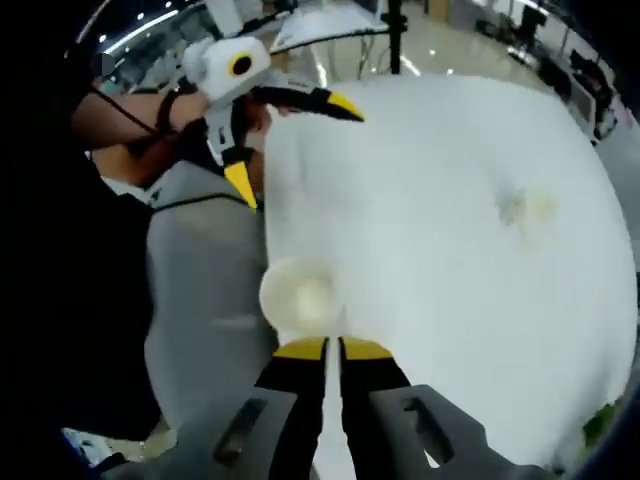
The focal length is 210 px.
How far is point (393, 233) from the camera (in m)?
0.292
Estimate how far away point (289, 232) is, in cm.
32.1
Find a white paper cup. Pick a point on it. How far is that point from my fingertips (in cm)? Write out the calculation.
Where the fingertips would meet: pixel (348, 329), depth ≈ 12.8 cm
White paper cup: pixel (298, 302), depth ≈ 18.4 cm
Forward = object depth − fingertip depth = 18.4 − 12.8 = 5.6 cm
Right of the fingertips ≈ -4.0 cm
Down from the fingertips ≈ -0.2 cm
Straight-line distance = √(forward² + right² + down²) = √(5.6² + (-4.0)² + (-0.2)²) = 6.9 cm
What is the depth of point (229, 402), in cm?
19.4
